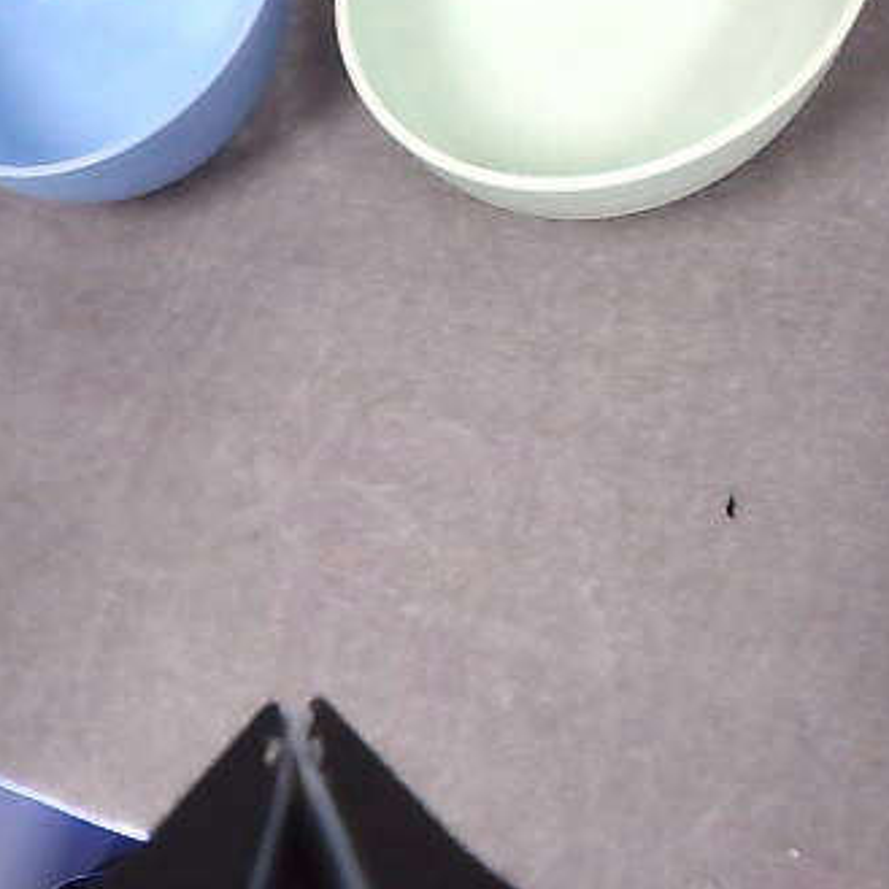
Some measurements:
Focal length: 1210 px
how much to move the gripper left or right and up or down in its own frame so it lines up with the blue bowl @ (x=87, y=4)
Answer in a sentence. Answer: To center the blue bowl @ (x=87, y=4) on the tool axis, the gripper moves 7.3 centimetres to the left and 7.9 centimetres up.
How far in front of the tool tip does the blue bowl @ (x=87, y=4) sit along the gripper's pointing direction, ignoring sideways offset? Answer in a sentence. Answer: The blue bowl @ (x=87, y=4) lies ahead of the gripper tips, along the gripper axis, by 34.9 centimetres.
